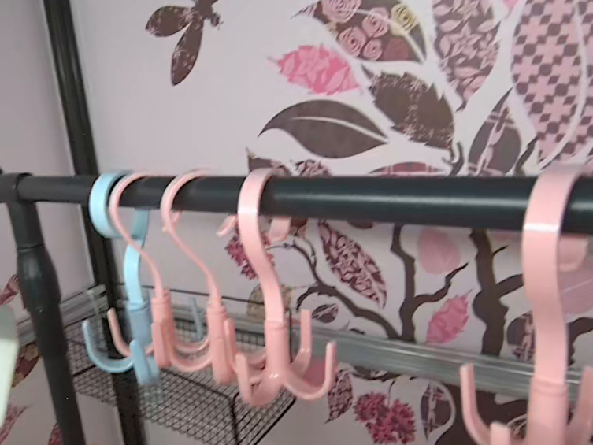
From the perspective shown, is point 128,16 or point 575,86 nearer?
point 575,86

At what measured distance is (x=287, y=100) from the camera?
0.693 m

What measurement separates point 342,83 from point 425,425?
16.76 inches

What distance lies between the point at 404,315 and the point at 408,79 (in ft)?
0.866

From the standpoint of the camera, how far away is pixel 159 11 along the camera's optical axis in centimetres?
74.6

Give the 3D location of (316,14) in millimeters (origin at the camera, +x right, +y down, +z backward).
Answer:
(16, -222, -651)

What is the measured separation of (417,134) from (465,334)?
22.9cm

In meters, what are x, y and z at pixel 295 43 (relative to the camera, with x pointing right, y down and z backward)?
(-0.009, -0.199, -0.670)

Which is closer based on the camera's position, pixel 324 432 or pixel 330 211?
pixel 330 211

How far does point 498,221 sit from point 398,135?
44.9cm

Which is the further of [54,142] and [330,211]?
[54,142]

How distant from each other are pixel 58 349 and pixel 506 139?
1.577ft

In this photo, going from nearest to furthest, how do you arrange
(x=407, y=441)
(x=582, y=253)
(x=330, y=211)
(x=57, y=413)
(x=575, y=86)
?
(x=582, y=253)
(x=330, y=211)
(x=57, y=413)
(x=575, y=86)
(x=407, y=441)

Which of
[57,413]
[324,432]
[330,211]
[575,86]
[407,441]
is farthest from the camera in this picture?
[324,432]

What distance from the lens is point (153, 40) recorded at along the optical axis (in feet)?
2.494

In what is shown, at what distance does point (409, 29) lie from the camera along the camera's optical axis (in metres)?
0.613

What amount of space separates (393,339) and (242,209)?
50.9 centimetres

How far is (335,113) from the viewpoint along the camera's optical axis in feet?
2.198

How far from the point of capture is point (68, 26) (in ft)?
2.666

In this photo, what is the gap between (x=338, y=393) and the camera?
0.771 metres

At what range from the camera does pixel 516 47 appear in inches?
22.65

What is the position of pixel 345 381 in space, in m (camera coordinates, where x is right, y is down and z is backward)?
(0.063, 0.213, -0.762)

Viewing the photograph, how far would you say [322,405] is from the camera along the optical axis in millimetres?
786
